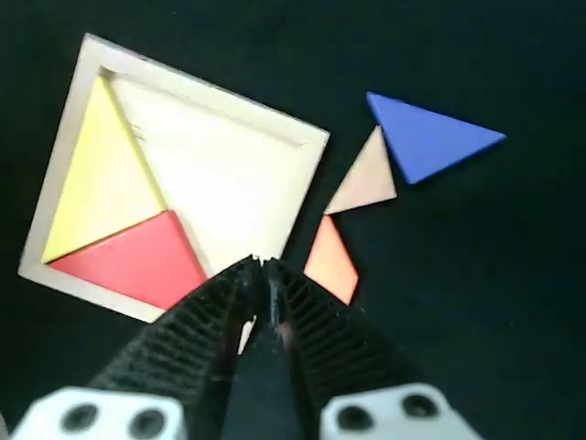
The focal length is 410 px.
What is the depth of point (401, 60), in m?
0.196
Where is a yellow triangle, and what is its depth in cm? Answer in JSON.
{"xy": [95, 180], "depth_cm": 20.3}
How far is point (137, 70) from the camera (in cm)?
19.6
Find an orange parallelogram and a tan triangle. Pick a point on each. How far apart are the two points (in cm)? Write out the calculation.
Orange parallelogram: at (330, 261), depth ~ 20.8 cm
Tan triangle: at (369, 180), depth ~ 20.0 cm
Offset in the image plane ~ 4.4 cm
Depth offset = 20.8 - 20.0 = 0.8 cm
Total distance = sqrt(offset in the image plane**2 + depth offset**2) = sqrt(4.4**2 + 0.8**2) = 4.5 cm
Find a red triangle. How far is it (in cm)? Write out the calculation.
Pixel: (128, 261)
Opposite edges: (112, 235), (141, 301)
Size in pixels = sqrt((141 - 112)**2 + (301 - 235)**2) = 72 px
Physical size ~ 3.6 cm
Distance from the camera = focal length * physical size / size in pixels = 410 * 3.6 / 72 = 20.5 cm
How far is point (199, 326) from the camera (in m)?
0.098
